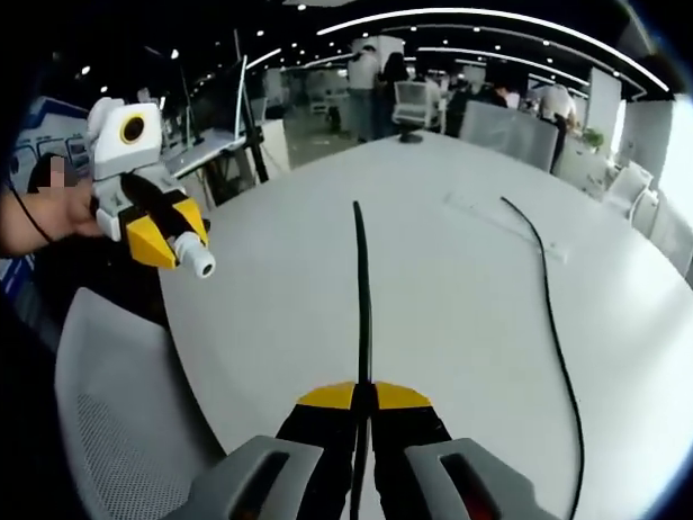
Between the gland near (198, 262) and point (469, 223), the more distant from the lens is point (469, 223).
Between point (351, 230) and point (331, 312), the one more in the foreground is point (331, 312).
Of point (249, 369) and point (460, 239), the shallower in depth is point (249, 369).
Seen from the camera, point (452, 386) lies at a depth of 21 centimetres.
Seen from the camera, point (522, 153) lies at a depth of 73 centimetres.
